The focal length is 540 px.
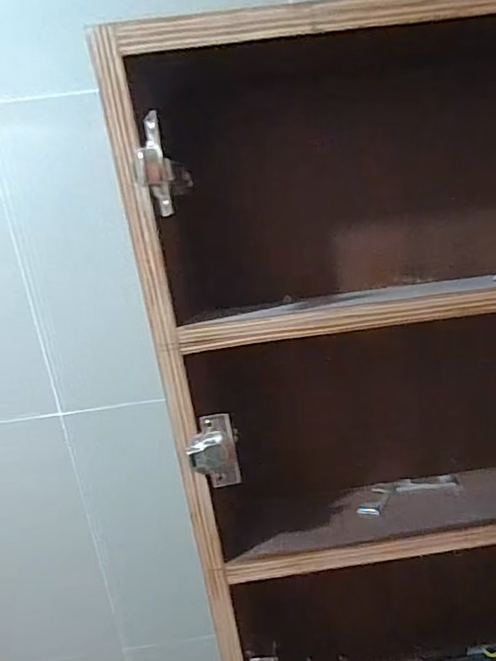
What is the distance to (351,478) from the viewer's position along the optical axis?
1.919ft

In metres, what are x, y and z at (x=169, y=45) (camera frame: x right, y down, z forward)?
(-0.045, -0.191, 0.428)

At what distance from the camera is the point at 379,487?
0.56 metres

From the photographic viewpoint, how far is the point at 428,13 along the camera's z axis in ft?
1.33

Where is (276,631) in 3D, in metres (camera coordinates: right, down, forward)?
(0.037, 0.345, 0.570)

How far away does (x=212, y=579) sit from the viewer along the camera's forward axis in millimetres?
467

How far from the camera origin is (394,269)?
1.830ft

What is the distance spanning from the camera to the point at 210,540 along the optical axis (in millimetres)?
466

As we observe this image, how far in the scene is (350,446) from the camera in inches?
23.19

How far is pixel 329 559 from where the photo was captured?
47.3 cm

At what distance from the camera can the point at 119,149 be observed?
433 mm

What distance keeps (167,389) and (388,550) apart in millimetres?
248

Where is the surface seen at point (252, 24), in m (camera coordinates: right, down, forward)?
(0.012, -0.205, 0.419)
